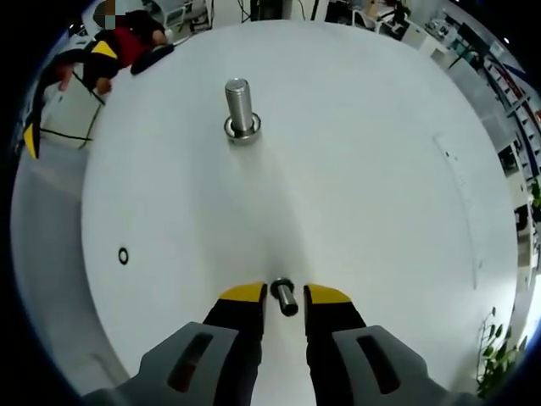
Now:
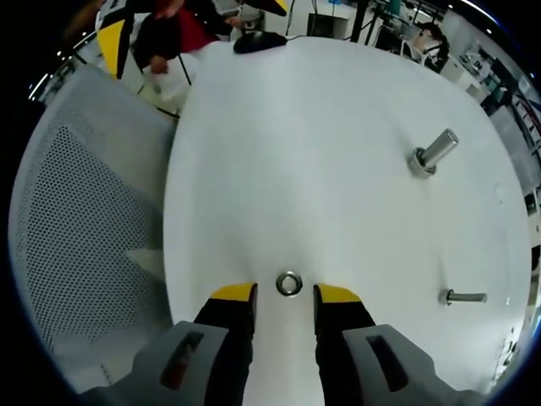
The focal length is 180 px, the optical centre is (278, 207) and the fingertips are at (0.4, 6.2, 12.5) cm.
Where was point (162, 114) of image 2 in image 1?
[72, 149]
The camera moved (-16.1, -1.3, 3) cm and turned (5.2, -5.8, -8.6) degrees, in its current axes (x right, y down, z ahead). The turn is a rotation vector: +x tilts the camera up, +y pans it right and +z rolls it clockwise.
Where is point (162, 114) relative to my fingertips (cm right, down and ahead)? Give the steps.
Same point in image 1: (72, 149)
Lens distortion: too large to triangulate
Depth ≈ 16.9 cm
Right of the camera ≈ -14.5 cm
Down from the camera ≈ -11.7 cm
From the fingertips = (right, down, depth) − fingertips = (-14.5, -11.7, 16.9) − (0.4, 6.2, 12.5) = (-14.9, -17.9, 4.4) cm
Would the fingertips close on that exact spot? no
